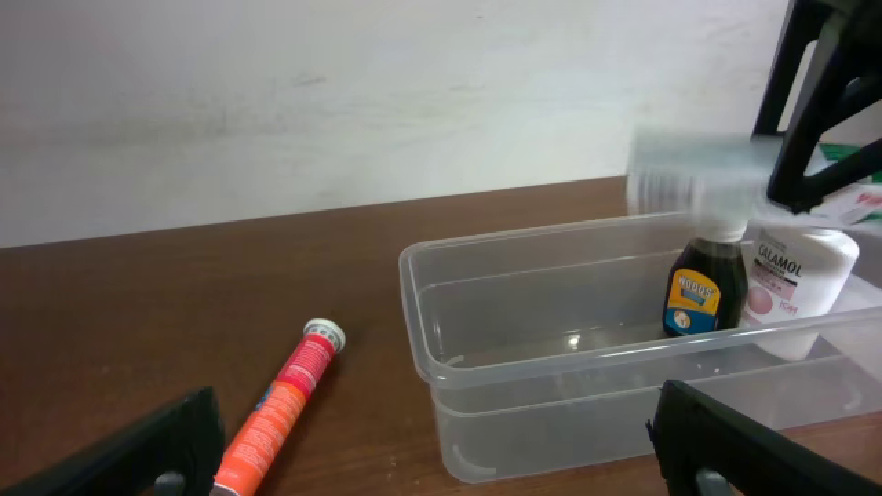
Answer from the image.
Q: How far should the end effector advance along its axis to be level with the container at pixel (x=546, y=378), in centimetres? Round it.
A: around 10 centimetres
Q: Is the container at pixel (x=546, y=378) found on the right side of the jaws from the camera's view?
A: yes
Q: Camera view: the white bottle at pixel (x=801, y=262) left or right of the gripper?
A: right
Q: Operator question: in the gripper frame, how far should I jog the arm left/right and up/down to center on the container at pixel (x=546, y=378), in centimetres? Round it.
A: 5 centimetres to the right, then 8 centimetres down
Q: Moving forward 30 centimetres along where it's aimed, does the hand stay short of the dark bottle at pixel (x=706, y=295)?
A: no
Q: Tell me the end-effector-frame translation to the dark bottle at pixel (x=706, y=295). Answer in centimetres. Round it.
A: 19 centimetres to the right, then 10 centimetres down, then 20 centimetres forward
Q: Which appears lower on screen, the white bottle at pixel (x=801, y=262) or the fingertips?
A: the fingertips
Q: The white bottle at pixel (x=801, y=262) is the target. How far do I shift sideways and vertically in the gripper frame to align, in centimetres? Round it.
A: 24 centimetres to the right, then 7 centimetres down
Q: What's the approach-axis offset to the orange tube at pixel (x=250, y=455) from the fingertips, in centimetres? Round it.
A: around 11 centimetres
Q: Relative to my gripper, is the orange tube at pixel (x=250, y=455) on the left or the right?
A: left
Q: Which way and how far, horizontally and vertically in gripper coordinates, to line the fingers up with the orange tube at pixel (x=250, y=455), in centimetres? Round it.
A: 11 centimetres to the left, then 15 centimetres down
